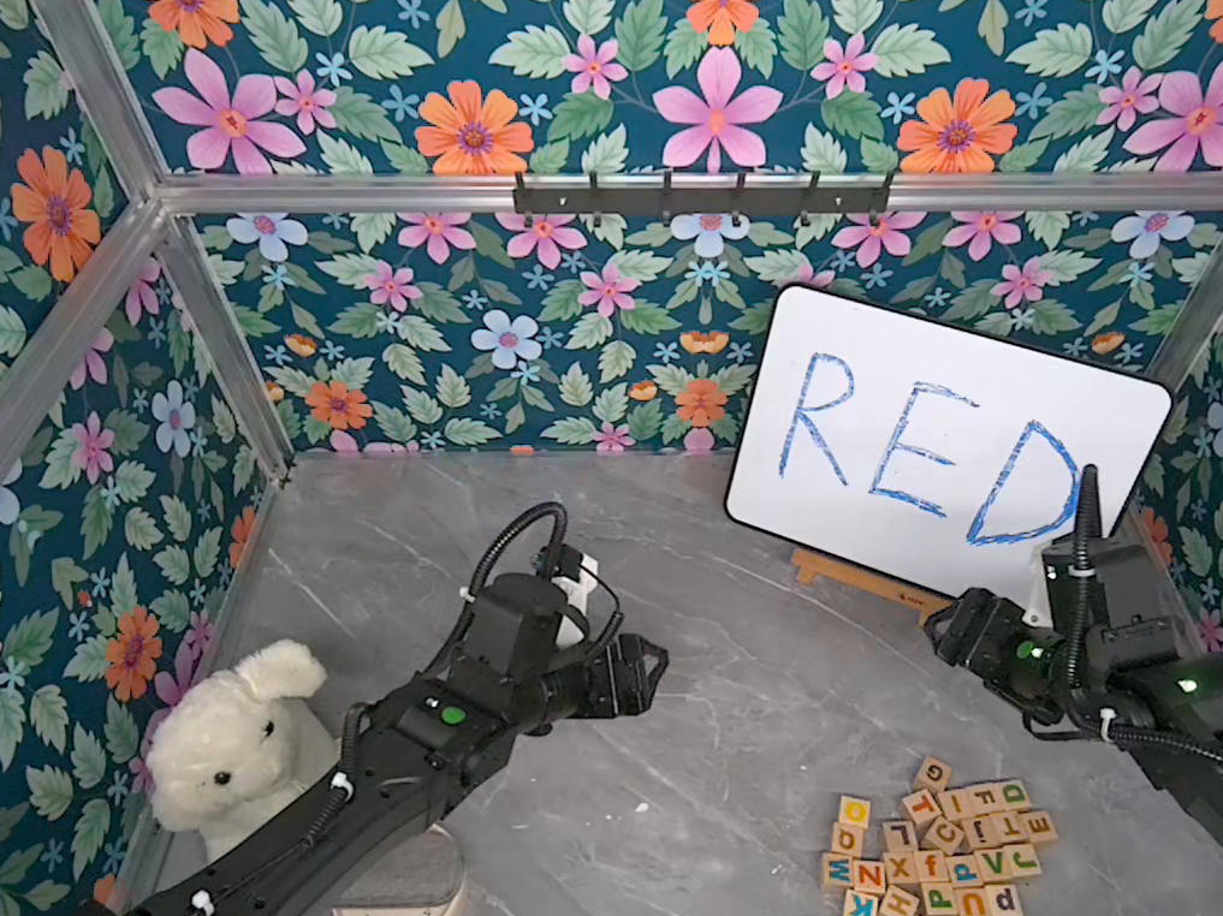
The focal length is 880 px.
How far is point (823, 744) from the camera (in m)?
0.962
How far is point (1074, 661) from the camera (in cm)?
59.4
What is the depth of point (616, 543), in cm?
113.6
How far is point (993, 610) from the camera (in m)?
0.692
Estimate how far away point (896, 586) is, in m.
1.027
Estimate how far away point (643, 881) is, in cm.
86.8
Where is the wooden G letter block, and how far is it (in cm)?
(934, 771), 90.6 cm
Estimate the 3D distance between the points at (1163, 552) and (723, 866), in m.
0.749
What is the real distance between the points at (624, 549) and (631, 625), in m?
0.109
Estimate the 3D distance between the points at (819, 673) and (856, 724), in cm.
7.2
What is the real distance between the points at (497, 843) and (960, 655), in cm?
49.3
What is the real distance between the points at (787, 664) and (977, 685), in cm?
21.8
